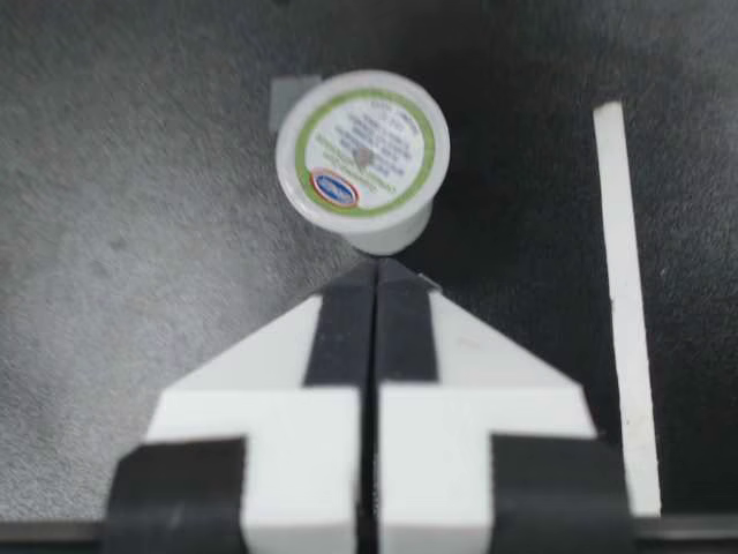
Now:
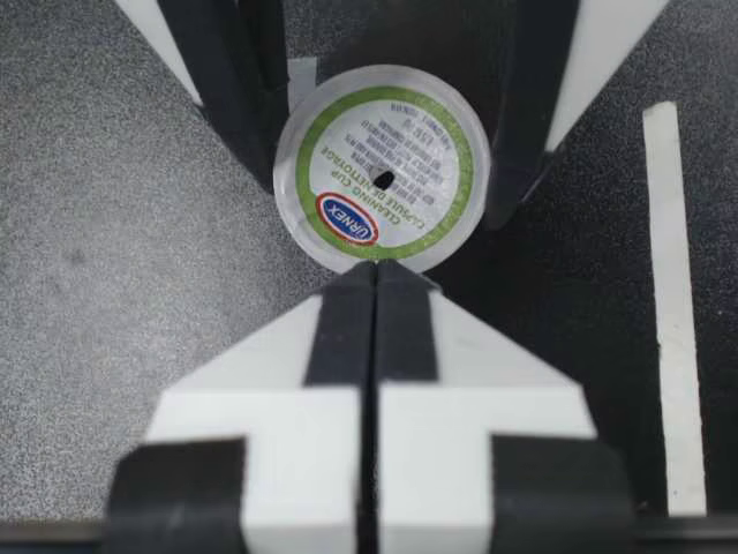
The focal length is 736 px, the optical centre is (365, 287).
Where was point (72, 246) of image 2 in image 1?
[114, 235]
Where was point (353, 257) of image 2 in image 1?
[351, 221]
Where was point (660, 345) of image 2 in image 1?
[612, 301]
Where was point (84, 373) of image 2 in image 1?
[125, 340]
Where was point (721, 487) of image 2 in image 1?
[667, 416]
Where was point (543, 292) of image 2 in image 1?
[513, 260]
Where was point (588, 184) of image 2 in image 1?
[549, 171]
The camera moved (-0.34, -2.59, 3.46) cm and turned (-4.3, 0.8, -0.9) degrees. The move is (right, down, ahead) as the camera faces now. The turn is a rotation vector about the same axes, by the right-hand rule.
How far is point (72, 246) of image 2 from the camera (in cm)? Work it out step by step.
Same point in image 1: (114, 235)
Lens distortion: small
Corrected for the turn = (114, 235) rotated by (4.3, -0.8, 0.9) degrees = (102, 175)
Parallax in y = 175 − 246 = -71 px
Pixels from centre = 175 − 287 = -112 px
Depth = (focal length × move down − pixels from centre × move ahead) / parallax = (736 × (-2.59) − (-112) × 3.46) / (-71) = (-1906.24 − (-387.52)) / (-71) = -1518.72 / (-71) = 21.4 cm
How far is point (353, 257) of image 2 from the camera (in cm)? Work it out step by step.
Same point in image 1: (351, 221)
Lens distortion: small
Corrected for the turn = (351, 221) rotated by (4.3, -0.8, 0.9) degrees = (342, 165)
Parallax in y = 165 − 257 = -92 px
Pixels from centre = 165 − 287 = -122 px
Depth = (focal length × move down − pixels from centre × move ahead) / parallax = (736 × (-2.59) − (-122) × 3.46) / (-92) = (-1906.24 − (-422.12)) / (-92) = -1484.12 / (-92) = 16.1 cm
